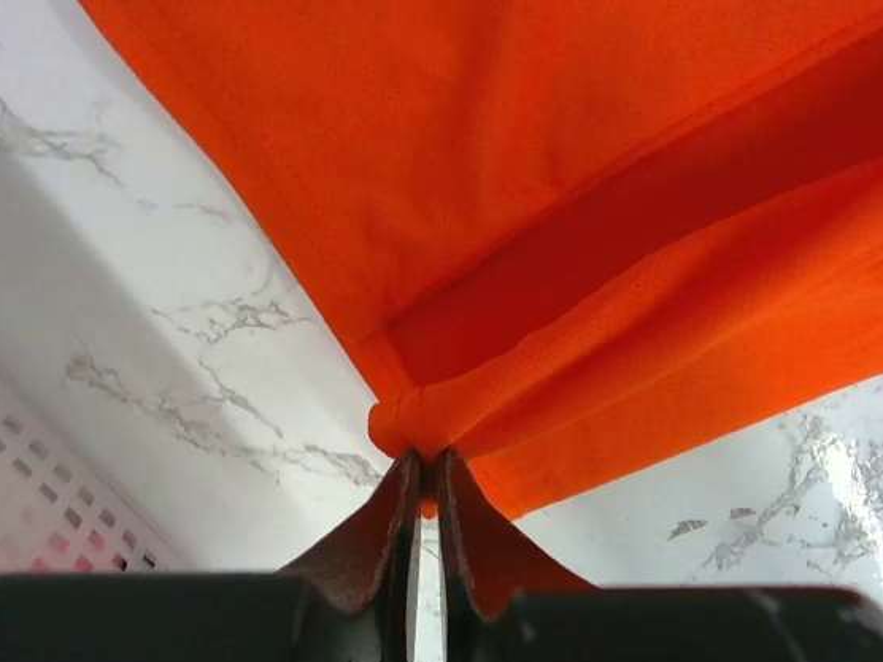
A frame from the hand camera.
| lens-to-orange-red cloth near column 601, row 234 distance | 18.2cm |
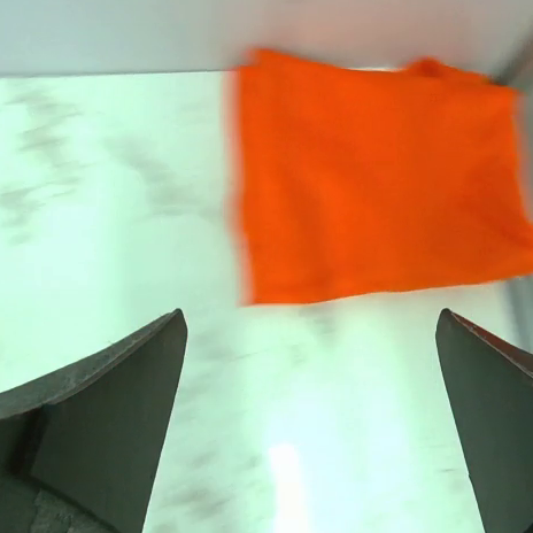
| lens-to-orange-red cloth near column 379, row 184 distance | 35.6cm |
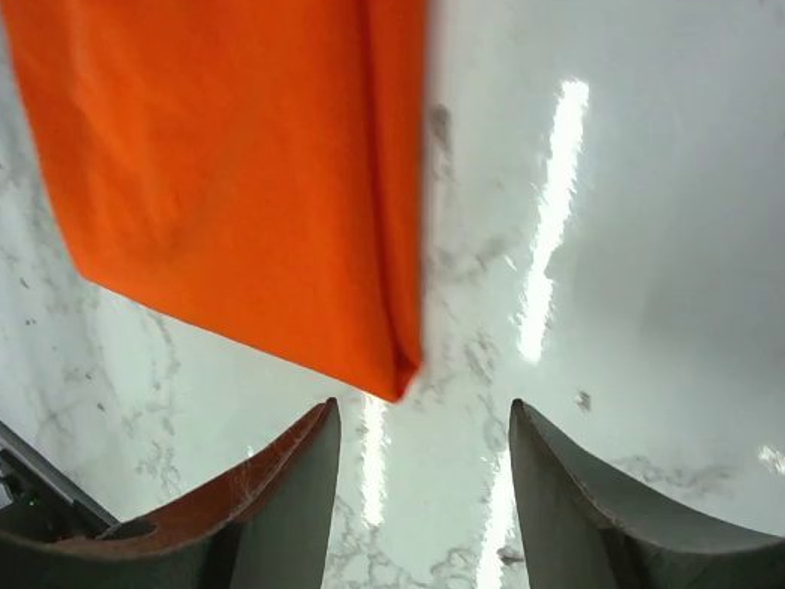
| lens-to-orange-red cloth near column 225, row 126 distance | 20.2cm |
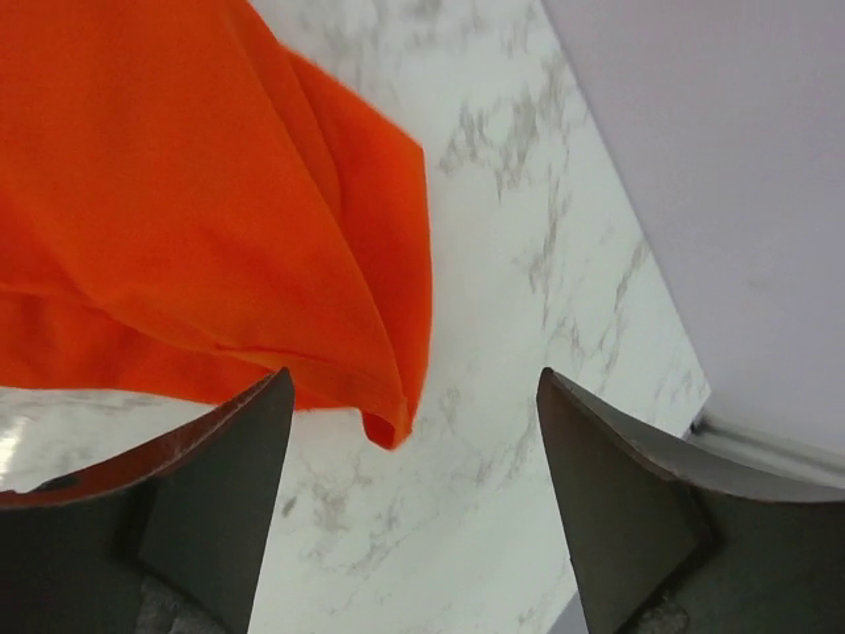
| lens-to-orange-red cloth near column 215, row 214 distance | 21.0cm |
